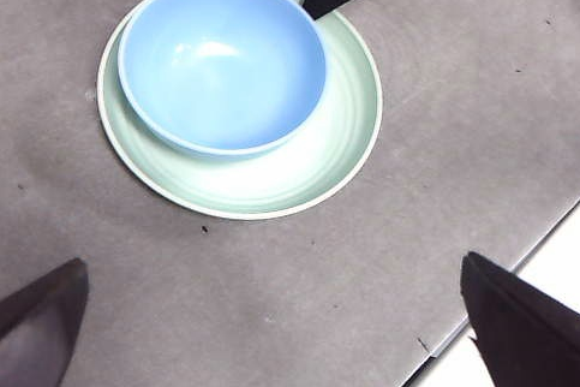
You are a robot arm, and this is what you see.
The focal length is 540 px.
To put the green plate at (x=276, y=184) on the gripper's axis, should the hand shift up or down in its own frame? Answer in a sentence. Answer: Go down.
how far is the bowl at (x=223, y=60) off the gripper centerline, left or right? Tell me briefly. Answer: 1.7 in to the left or so.
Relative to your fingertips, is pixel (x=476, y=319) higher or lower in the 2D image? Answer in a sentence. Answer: In the 2D image, pixel (x=476, y=319) appears lower than the fingertips.
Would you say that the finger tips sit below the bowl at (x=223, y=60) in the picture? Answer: Yes.
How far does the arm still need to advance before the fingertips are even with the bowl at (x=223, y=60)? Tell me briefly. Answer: Estimated 12.5 in.
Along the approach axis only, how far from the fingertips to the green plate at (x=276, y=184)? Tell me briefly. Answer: Around 9.9 in forward.
